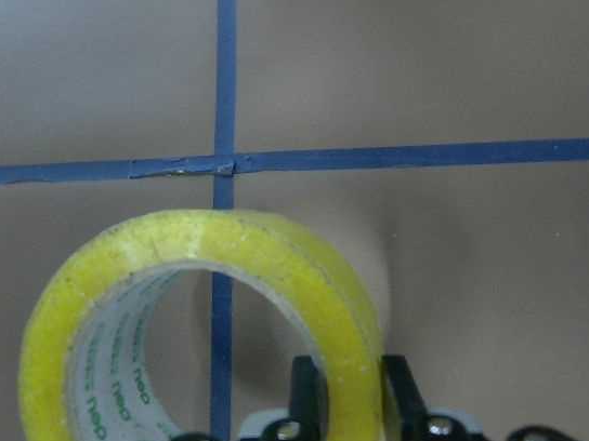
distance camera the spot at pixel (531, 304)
0.215m.
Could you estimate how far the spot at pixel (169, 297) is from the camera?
0.249m, roughly.
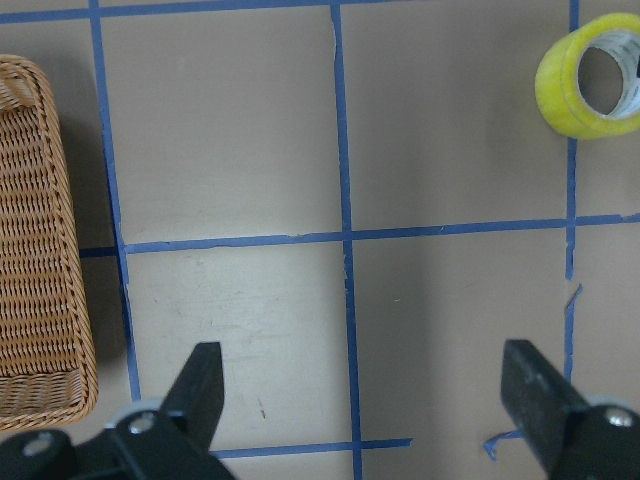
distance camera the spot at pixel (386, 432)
0.522m.
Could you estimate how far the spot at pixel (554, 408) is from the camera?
0.110m, roughly.
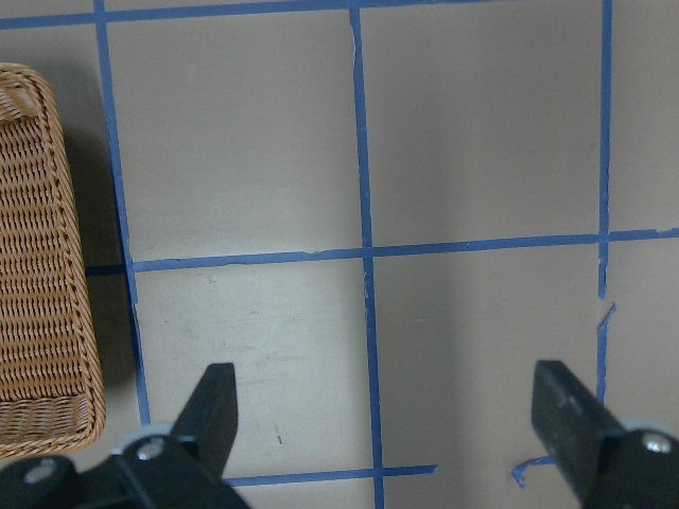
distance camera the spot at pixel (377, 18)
0.469m.
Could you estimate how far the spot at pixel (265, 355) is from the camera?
0.508m, roughly.
